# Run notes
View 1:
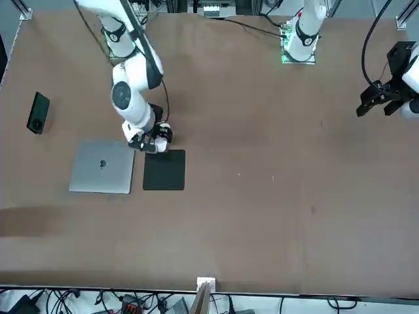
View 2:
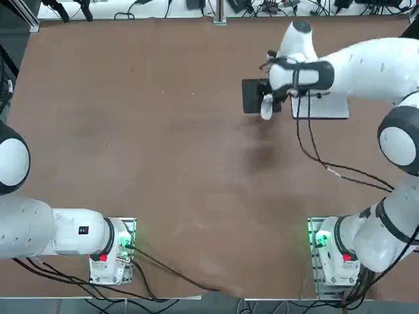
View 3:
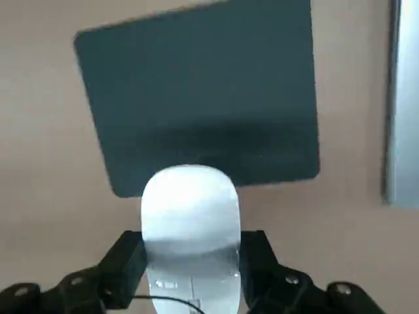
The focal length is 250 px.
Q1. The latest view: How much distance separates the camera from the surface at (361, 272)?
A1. About 0.250 m

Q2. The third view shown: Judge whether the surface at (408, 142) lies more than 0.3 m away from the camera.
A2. Nope

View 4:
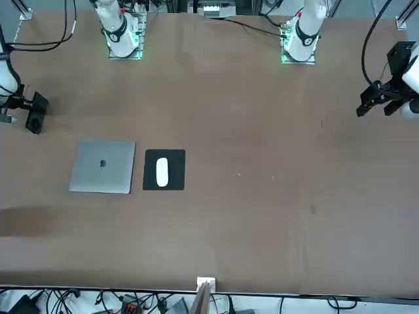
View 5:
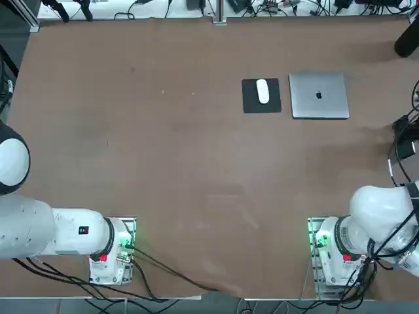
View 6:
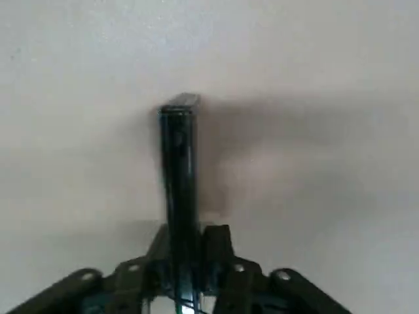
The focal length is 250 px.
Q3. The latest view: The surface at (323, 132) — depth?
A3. About 0.159 m

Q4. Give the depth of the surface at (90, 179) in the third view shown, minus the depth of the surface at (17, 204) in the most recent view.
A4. 0.077 m

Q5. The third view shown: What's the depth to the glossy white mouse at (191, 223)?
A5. About 0.130 m

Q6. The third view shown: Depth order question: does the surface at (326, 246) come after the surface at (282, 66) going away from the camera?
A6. Yep

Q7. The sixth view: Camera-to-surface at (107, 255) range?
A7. About 0.195 m

